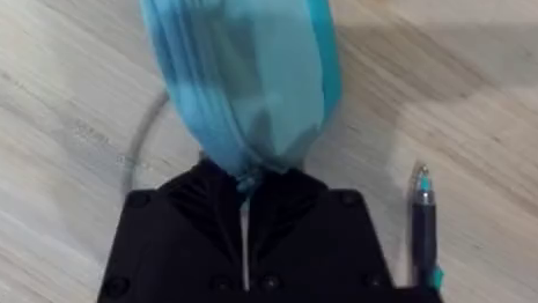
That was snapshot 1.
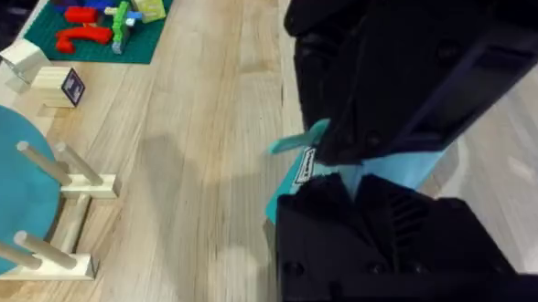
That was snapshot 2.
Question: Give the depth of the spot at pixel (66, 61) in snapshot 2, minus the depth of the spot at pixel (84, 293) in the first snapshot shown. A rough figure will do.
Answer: 12 centimeters

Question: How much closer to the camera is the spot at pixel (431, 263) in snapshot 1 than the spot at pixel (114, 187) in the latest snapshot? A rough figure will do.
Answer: 5 centimeters

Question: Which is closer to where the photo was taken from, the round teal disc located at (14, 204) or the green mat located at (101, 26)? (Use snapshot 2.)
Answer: The round teal disc

